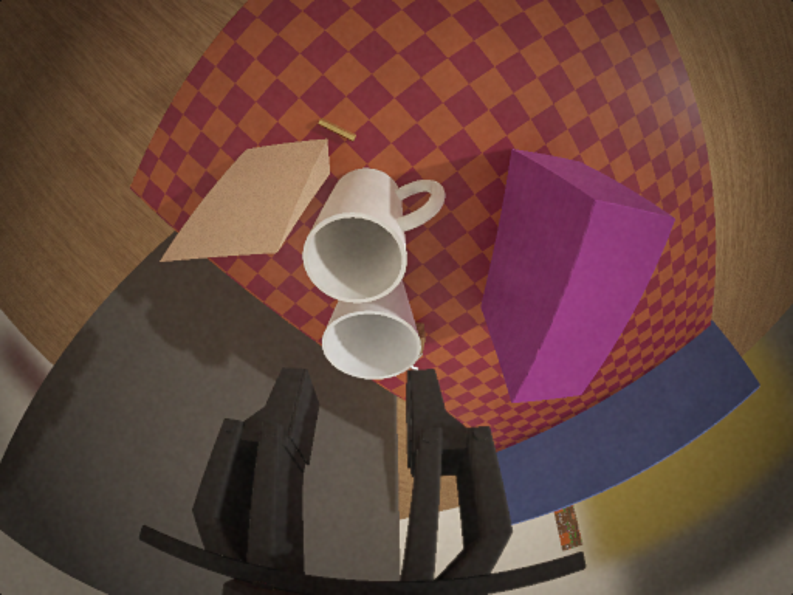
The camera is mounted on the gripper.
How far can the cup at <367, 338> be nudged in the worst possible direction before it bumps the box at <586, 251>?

~8.2 cm

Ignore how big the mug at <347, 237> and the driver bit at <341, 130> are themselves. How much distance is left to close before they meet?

~2.7 cm

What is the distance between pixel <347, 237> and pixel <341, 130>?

~9.8 cm

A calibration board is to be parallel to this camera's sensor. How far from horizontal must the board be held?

~37°

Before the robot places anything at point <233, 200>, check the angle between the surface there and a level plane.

~78°

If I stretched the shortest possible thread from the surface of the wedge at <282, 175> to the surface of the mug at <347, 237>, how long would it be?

~1.1 cm

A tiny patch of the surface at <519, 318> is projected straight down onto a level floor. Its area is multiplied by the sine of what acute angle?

~0°

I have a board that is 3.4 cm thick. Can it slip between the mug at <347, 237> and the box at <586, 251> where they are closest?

yes

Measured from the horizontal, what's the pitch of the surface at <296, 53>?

~0°

